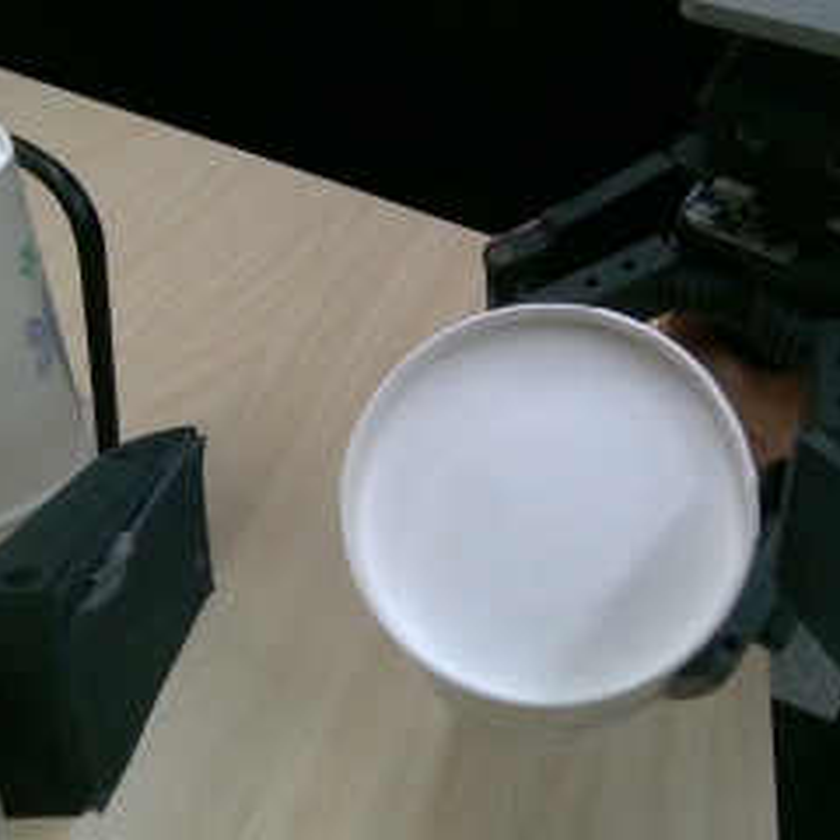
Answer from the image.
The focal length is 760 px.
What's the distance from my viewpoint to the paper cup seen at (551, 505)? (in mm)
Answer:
Along the camera's viewing axis, the paper cup seen at (551, 505) is 100mm out.
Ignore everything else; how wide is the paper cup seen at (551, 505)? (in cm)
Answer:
From the image, the width of the paper cup seen at (551, 505) is estimated at 5.2cm.
